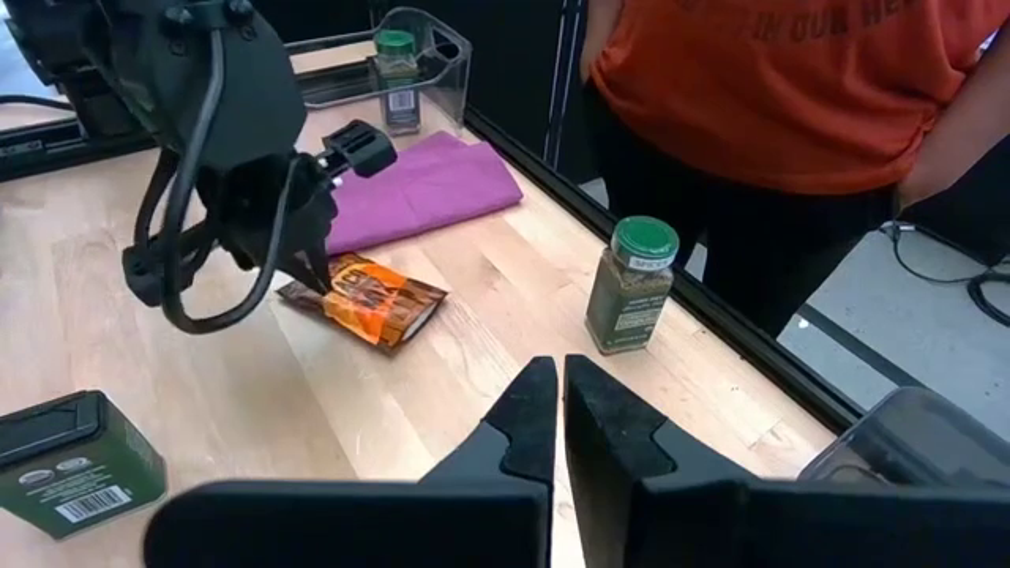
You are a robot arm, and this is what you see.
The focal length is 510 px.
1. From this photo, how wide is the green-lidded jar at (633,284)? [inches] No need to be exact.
2 in
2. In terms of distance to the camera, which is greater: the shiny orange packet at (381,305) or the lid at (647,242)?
the shiny orange packet
